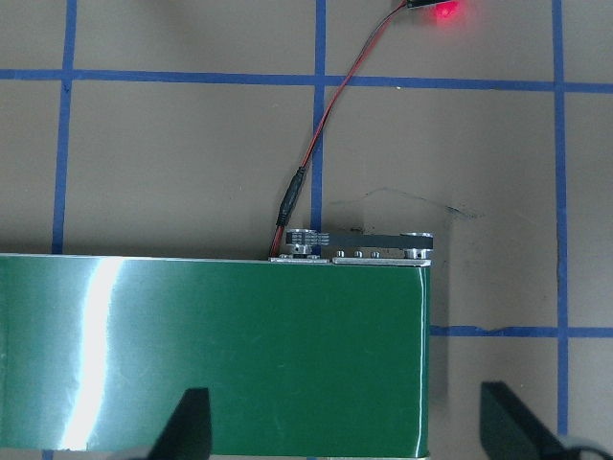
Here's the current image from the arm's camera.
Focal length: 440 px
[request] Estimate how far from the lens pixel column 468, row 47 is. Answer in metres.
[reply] 0.436 m
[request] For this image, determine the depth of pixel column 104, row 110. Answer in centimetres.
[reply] 42.3 cm
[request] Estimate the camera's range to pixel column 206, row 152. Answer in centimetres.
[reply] 42.4 cm
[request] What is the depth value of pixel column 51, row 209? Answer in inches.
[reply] 16.4 in
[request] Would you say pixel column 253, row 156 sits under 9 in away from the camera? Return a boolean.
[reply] false
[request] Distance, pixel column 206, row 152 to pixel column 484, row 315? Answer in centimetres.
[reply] 30.9 cm
